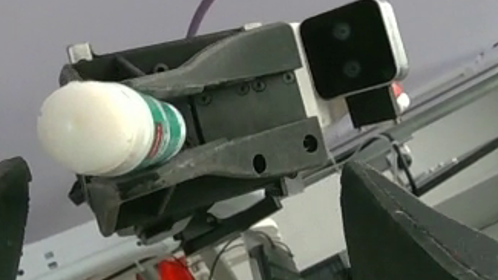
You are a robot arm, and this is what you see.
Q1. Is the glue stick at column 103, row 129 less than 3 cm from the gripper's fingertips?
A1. no

